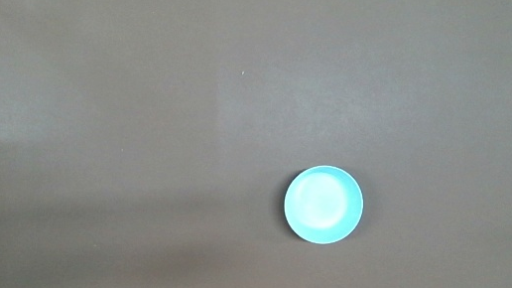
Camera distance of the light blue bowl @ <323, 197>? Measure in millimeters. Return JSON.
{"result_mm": 622}
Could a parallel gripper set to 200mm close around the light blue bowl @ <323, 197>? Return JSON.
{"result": true}
